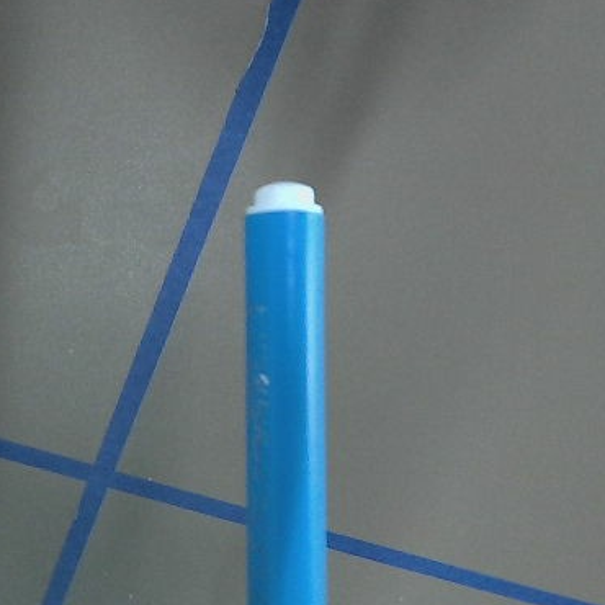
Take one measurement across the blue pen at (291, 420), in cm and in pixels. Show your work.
Physical size: about 1.3 cm
Edges: (248, 420), (325, 420)
Size in pixels = 325 - 248 = 77 px
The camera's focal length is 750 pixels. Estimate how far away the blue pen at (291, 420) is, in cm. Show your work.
Depth = focal length * physical size / size in pixels = 750 * 1.3 / 77 = 12.7 cm
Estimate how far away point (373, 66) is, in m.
0.283
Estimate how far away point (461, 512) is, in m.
0.366
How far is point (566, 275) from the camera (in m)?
0.319
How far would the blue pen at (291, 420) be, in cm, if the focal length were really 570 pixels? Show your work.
Depth = focal length * physical size / size in pixels = 570 * 1.3 / 77 = 9.6 cm
